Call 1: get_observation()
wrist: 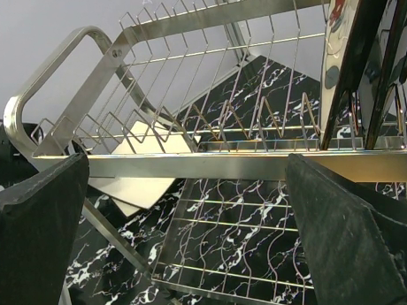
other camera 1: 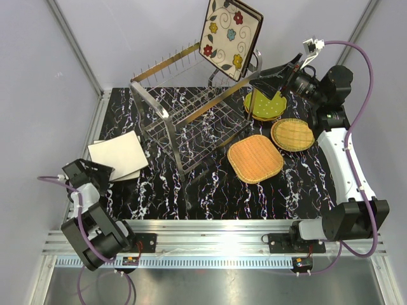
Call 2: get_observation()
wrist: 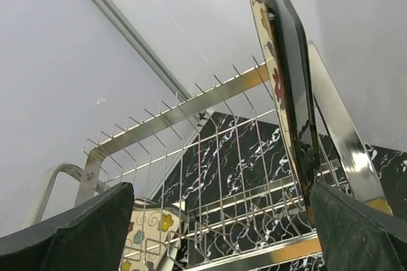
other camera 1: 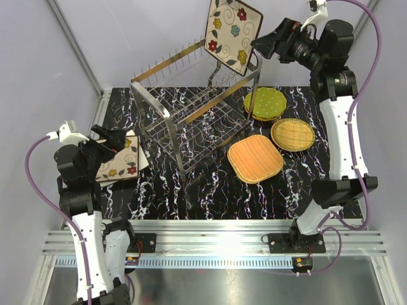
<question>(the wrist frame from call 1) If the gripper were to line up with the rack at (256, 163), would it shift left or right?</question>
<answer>right</answer>
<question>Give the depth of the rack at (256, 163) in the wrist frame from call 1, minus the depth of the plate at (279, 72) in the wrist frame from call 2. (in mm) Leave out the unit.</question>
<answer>87</answer>
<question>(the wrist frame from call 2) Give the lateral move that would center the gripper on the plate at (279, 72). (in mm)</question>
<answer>right: 30</answer>
